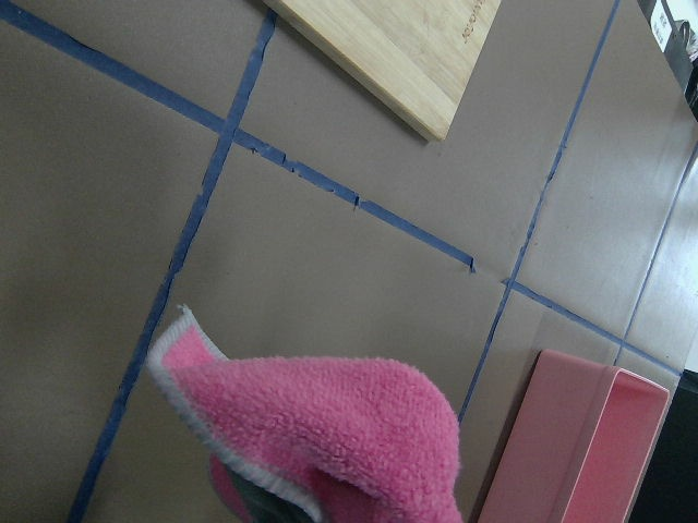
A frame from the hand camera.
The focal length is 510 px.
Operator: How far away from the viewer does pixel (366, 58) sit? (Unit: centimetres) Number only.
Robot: 38.3
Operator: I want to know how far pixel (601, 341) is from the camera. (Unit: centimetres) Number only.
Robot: 81.7
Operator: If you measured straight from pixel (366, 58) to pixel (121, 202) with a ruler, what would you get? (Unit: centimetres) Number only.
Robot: 20.6
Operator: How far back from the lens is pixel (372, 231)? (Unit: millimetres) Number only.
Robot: 446
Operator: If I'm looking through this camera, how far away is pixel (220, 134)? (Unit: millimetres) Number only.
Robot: 340
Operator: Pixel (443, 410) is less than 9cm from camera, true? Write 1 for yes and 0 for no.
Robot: 0
